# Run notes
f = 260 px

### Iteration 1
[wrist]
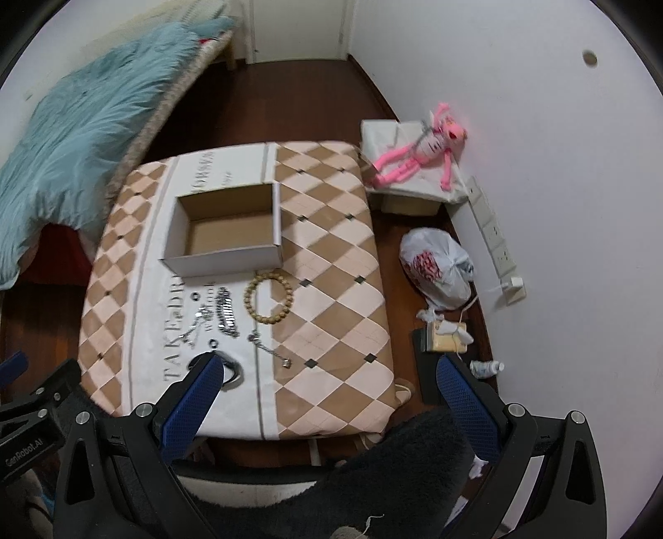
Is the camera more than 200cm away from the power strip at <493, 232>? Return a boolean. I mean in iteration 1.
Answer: False

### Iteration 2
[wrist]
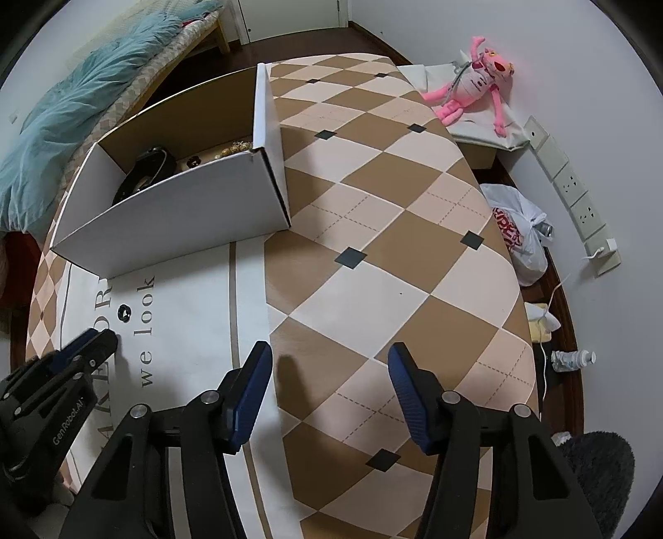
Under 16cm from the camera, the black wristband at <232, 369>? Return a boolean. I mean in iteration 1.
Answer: False

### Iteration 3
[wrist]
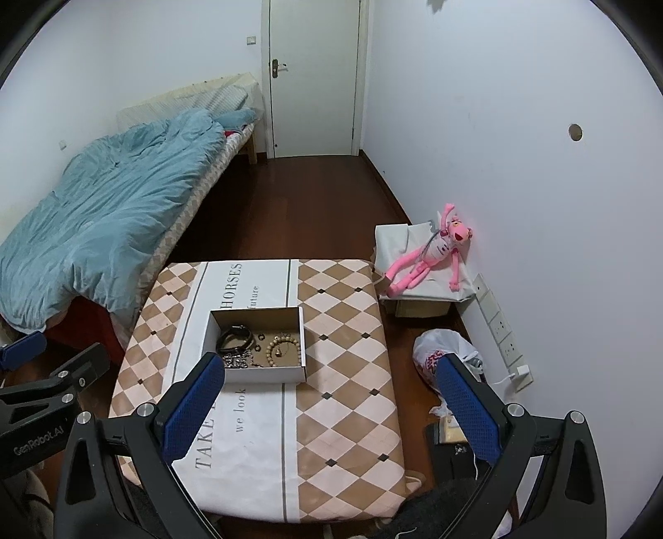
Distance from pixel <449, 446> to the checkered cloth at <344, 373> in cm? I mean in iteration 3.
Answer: 58.4cm.
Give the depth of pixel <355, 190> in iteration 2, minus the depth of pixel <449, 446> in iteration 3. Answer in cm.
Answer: -49.1cm.
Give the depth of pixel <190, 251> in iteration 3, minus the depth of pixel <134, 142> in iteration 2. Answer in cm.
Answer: 117.9cm.
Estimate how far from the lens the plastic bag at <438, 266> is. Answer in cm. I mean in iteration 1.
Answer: 71.7cm.
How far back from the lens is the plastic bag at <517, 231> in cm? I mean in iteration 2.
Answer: 43.4cm.
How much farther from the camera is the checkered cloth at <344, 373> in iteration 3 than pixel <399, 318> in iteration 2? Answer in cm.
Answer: 30.3cm.
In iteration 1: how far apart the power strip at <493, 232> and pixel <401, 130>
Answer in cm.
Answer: 58.5cm.
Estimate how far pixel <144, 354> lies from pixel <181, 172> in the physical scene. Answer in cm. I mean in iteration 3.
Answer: 74.3cm.
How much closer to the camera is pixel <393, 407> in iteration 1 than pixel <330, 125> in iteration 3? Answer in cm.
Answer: 183.3cm.
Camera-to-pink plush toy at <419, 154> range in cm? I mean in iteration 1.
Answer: 82.6cm.
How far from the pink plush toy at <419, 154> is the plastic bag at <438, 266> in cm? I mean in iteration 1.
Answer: 44.2cm.
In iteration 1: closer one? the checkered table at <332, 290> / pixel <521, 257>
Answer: The checkered table at <332, 290>.
